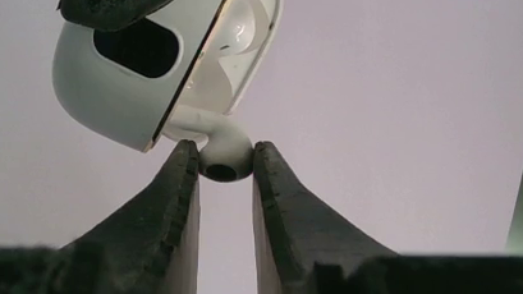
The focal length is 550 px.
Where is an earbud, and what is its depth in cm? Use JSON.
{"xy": [228, 150], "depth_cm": 14.0}
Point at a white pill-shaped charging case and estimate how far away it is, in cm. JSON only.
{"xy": [152, 79], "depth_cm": 12.7}
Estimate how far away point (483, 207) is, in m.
0.915
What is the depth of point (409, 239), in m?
0.865
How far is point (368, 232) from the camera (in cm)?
84.3
